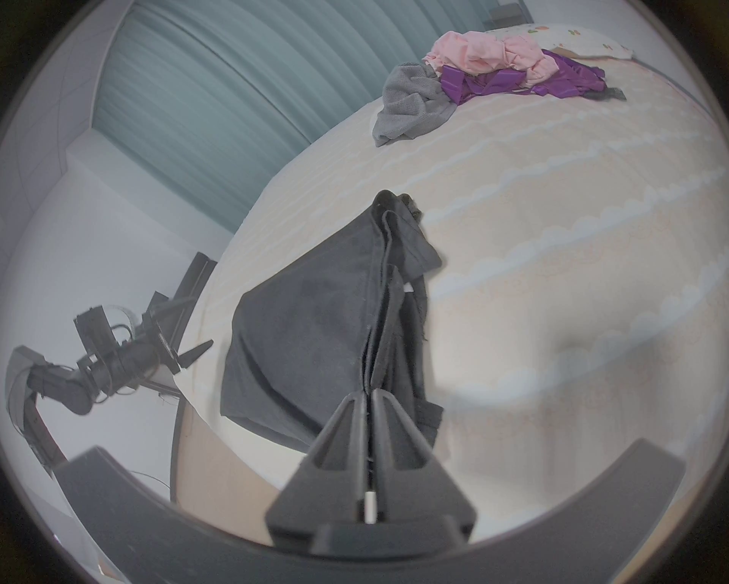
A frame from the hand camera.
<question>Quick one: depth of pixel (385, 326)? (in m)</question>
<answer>0.120 meters</answer>
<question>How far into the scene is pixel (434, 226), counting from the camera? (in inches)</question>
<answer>6.5 inches</answer>
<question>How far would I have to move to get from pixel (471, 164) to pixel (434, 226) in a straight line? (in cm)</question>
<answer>9.3 centimeters</answer>
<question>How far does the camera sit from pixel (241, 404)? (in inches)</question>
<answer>7.3 inches</answer>
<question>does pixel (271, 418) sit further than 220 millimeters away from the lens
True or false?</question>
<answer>false</answer>
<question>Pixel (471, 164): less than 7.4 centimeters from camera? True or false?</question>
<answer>false</answer>
